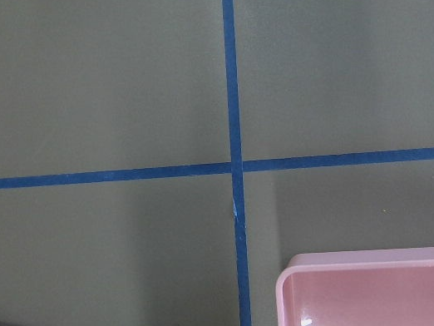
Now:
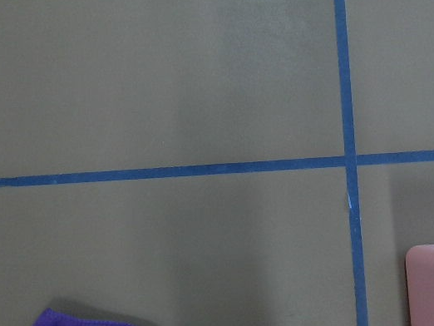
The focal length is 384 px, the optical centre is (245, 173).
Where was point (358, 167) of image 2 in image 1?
[244, 173]
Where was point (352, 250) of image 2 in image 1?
[237, 258]
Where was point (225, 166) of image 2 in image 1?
[113, 173]
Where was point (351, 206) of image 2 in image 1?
[236, 213]
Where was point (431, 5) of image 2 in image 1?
[319, 7]
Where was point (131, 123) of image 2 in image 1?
[21, 130]
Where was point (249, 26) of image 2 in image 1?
[138, 30]
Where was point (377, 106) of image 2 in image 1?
[264, 111]
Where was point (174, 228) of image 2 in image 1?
[61, 236]
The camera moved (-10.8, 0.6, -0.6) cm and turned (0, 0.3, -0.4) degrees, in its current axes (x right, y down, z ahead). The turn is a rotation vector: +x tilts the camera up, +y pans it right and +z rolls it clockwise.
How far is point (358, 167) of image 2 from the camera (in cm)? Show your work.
Same point in image 1: (244, 173)
Lens distortion: small
Corrected for the turn = (244, 173) rotated by (0, -0.3, 0.4) degrees = (242, 173)
Disparity in x = 242 - 358 = -116 px
Pixels from centre = 242 - 245 = -3 px
Depth = (focal length * move right - pixels from centre * move ahead) / disparity = (384 * (-10.8) - (-3) * (-0.6)) / (-116) = (-4147.2 - 1.8) / (-116) = -4149 / (-116) = 35.8 cm
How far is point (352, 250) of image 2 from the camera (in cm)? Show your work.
Same point in image 1: (237, 258)
Lens distortion: small
Corrected for the turn = (237, 258) rotated by (0, -0.3, 0.4) degrees = (234, 258)
Disparity in x = 234 - 352 = -118 px
Pixels from centre = 234 - 245 = -11 px
Depth = (focal length * move right - pixels from centre * move ahead) / disparity = (384 * (-10.8) - (-11) * (-0.6)) / (-118) = (-4147.2 - 6.6) / (-118) = -4153.8 / (-118) = 35.2 cm
